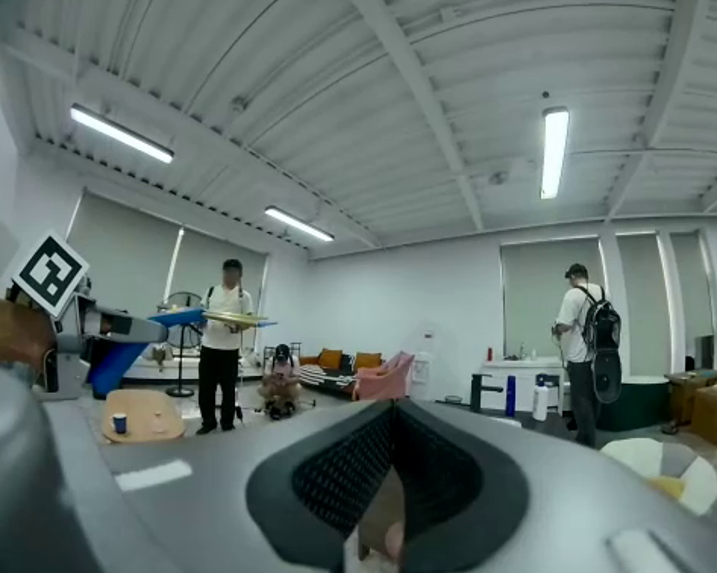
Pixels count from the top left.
Q1. pixel 373,187 or pixel 528,143 nearer to camera
A1. Pixel 528,143.

Q2. Pixel 504,228 vs pixel 419,294: is the first one nearer the camera?
A2. Yes.

Q3. Give the depth of pixel 602,223 relative to the camera. In m, please.
A3. 2.16 metres.

